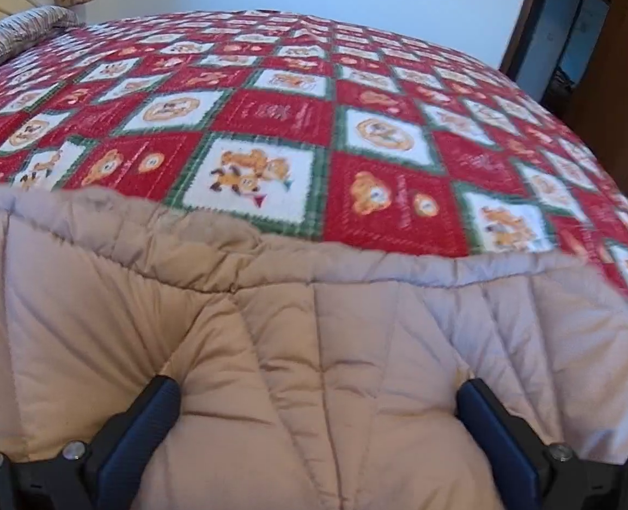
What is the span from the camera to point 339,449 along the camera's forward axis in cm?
8.0

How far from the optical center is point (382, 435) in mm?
84

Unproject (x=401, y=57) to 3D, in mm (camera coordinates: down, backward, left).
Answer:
(-412, -588, -178)

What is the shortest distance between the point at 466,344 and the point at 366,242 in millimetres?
85

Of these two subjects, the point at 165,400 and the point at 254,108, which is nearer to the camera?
the point at 165,400

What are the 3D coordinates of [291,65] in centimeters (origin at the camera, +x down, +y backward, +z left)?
(-25.3, -39.4, 3.0)

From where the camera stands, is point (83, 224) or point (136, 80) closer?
point (83, 224)

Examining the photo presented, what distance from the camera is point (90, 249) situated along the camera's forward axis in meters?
0.119

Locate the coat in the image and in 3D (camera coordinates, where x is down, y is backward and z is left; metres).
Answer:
[272, 295], at (0.014, -0.119, 0.015)

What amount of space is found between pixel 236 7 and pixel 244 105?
178.9cm

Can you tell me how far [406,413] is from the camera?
0.090 m

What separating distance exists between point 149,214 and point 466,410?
0.500 feet

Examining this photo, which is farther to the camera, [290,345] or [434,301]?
[434,301]

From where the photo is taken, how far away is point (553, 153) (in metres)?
0.381

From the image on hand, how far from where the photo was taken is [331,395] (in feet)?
0.306

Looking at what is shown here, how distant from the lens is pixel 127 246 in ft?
0.413

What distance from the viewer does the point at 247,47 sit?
468 millimetres

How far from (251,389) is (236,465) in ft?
0.082
